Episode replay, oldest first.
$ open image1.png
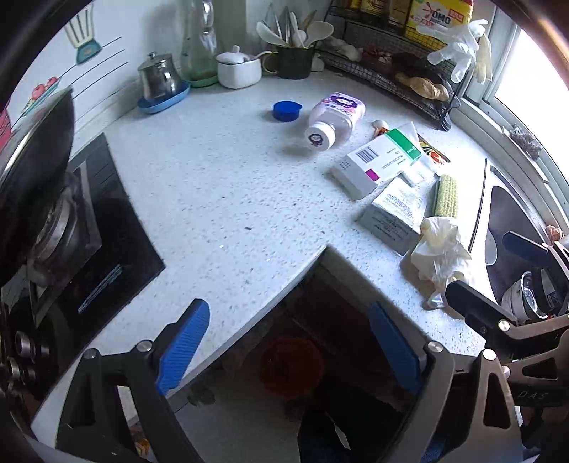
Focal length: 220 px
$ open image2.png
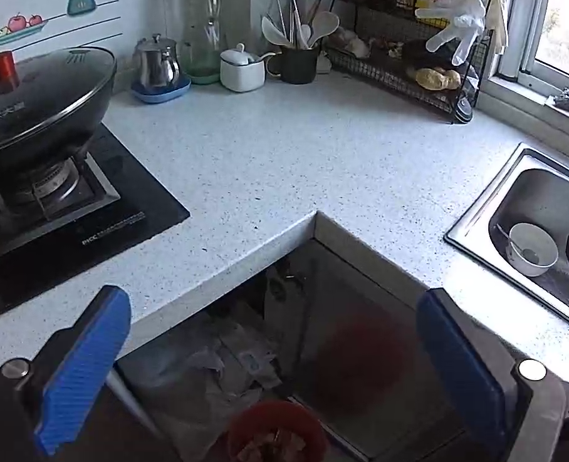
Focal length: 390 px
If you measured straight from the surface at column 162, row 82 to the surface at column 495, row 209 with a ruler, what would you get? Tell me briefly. Roughly 65.7 centimeters.
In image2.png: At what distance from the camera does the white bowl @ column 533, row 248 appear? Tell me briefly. 68.2 centimeters, roughly.
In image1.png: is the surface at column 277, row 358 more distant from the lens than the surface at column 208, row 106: yes
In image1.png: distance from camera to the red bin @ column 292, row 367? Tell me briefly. Close to 71.5 centimeters.
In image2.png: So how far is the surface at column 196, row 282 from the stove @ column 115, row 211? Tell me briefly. About 16.3 centimeters apart.
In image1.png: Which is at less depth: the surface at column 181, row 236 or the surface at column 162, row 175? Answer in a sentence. Pretty sure it's the surface at column 181, row 236.
